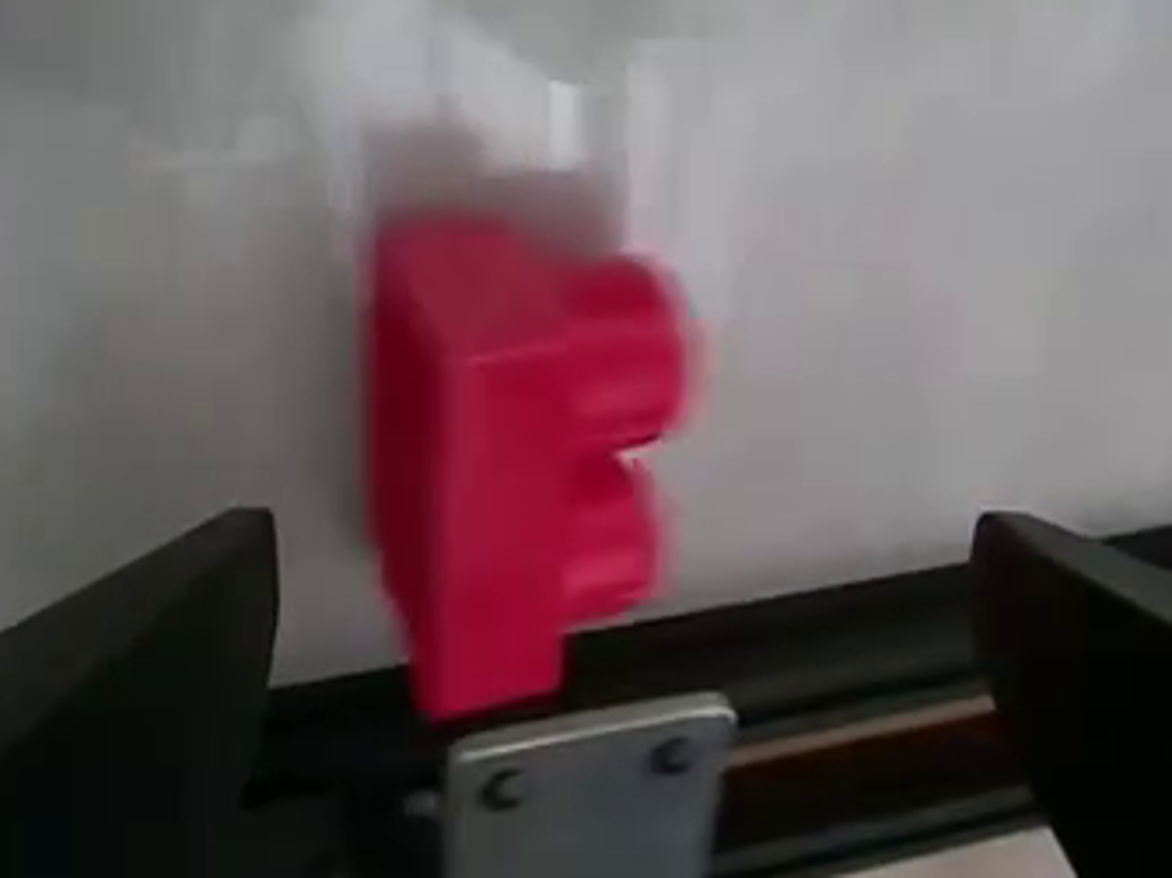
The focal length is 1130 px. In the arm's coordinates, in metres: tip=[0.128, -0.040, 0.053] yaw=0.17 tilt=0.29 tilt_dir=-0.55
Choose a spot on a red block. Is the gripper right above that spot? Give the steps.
Red block: at (526, 337)
Going straight down, the gripper lands at: (560, 447)
Offset right in the picture ≈ -0.003 m
Offset up in the picture ≈ 0.013 m
Picture right, in the arm's axes = (cos(yaw), sin(yaw)) = (cos(0.17), sin(0.17)) = (0.986, 0.169)
Picture up, in the arm's axes = (-sin(yaw), cos(yaw)) = (-0.169, 0.986)
Move = offset right × picture right + offset up × picture up = -0.003 × (0.986, 0.169) + 0.013 × (-0.169, 0.986) = (-0.005, 0.012) m
New position = tip + move = (0.128, -0.040) + (-0.005, 0.012) = (0.123, -0.028) m
Distance to move = √((-0.005)² + 0.012²) = 0.013 m
Lined up (within 0.02 m)? 0.013 < 0.02, so yes
